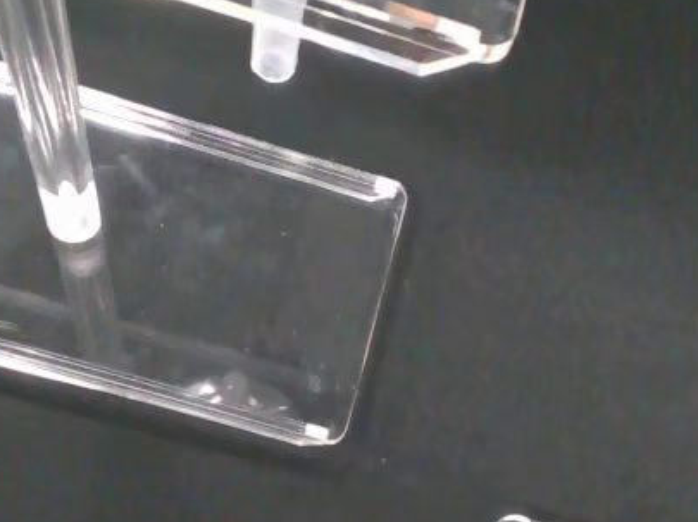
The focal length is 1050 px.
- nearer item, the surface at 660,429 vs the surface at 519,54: The surface at 660,429.
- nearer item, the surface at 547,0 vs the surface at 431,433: The surface at 431,433.
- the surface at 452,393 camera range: 32.9 centimeters.
